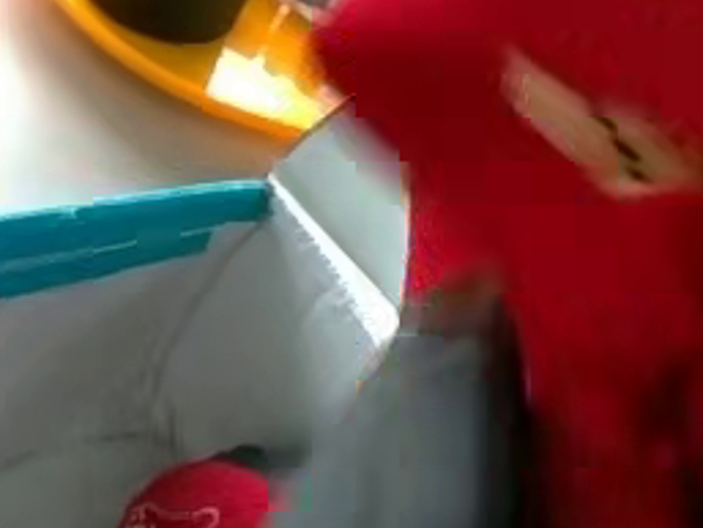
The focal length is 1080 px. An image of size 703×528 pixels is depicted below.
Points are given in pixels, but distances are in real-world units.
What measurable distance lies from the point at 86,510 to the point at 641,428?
0.759ft

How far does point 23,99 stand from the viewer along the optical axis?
372mm

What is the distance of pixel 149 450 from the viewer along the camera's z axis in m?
0.29

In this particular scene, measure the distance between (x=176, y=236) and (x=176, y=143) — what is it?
0.512 feet

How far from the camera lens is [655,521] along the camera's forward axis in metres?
0.07

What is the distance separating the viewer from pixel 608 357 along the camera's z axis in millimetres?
64

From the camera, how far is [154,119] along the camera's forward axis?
0.39 metres

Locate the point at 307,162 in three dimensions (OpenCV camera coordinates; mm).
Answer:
(-10, -24, 261)

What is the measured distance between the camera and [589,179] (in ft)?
0.21

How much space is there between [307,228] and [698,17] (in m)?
0.18

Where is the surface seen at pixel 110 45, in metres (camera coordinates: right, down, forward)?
(-0.081, -0.075, 0.385)

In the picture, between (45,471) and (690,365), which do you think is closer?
(690,365)

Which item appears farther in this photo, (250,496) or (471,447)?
(250,496)

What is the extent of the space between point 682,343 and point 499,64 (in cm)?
2.0

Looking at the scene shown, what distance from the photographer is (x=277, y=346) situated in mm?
252

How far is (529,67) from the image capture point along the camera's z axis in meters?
0.06

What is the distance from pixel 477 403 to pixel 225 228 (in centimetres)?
18.5

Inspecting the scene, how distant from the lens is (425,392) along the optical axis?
6.5cm

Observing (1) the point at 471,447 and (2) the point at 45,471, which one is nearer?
(1) the point at 471,447

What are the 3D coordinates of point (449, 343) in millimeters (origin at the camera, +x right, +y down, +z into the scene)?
(6, 5, 70)
